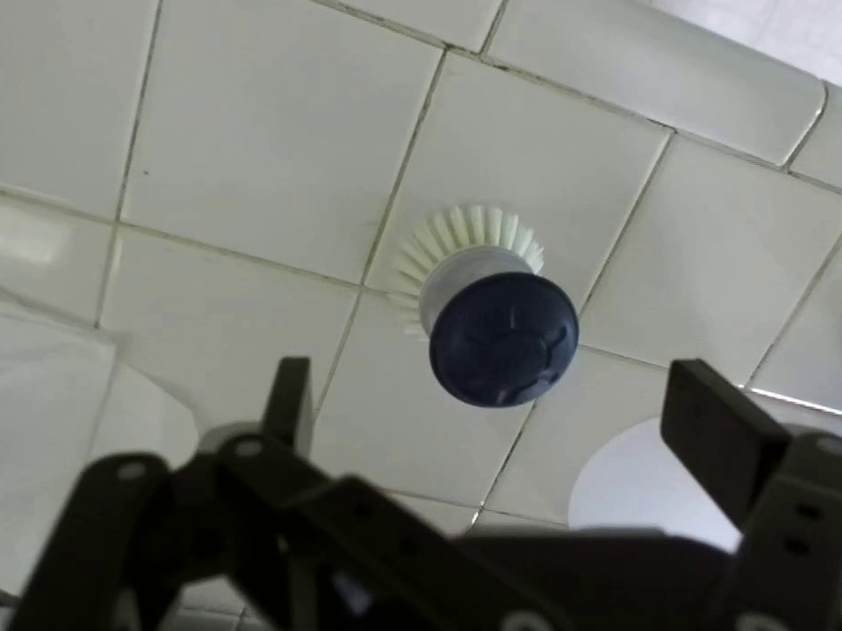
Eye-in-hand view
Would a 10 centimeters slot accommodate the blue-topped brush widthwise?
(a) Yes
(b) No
a
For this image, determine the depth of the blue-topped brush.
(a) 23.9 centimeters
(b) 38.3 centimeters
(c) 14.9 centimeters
a
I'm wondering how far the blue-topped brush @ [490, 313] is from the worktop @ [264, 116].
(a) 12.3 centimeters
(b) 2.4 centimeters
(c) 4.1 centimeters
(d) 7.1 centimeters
a
